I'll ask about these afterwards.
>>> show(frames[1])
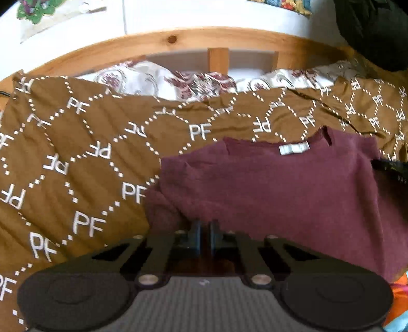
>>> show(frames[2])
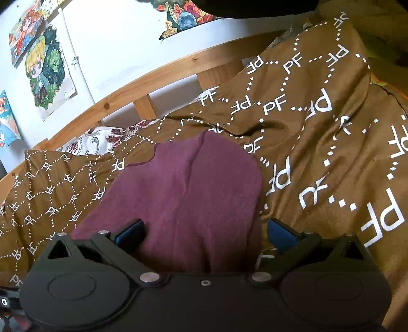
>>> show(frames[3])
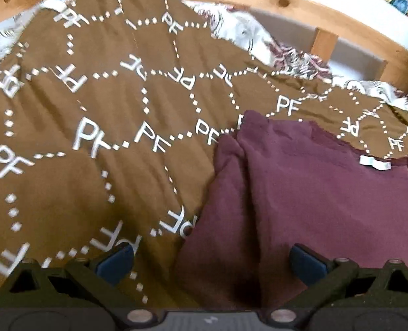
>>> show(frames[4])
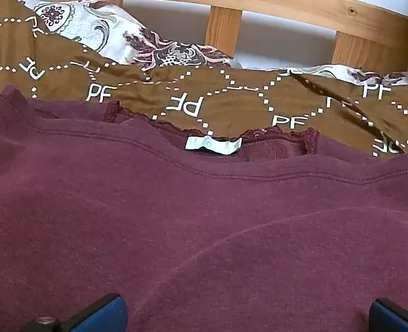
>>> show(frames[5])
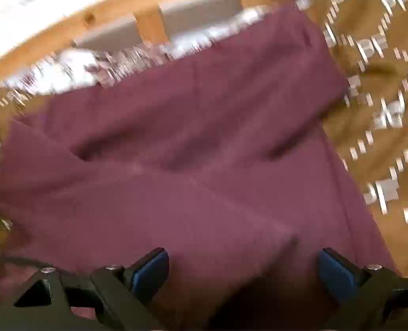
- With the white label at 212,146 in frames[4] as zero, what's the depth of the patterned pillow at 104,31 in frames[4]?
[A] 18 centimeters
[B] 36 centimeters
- A
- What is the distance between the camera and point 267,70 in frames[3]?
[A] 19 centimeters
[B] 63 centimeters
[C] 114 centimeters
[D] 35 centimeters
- D
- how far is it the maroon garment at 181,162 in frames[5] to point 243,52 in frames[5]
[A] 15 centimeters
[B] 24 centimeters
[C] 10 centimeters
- A
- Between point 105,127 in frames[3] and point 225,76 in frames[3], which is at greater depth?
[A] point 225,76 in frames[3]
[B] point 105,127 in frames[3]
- A
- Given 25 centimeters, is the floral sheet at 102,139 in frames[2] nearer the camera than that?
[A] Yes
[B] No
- B
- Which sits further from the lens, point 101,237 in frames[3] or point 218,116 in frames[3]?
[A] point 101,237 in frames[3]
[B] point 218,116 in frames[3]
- B
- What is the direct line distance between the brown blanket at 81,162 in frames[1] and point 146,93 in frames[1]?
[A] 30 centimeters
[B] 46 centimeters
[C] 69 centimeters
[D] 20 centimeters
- D
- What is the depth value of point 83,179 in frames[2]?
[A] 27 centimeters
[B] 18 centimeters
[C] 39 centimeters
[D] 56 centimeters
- C
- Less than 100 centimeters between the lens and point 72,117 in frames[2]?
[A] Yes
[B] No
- A
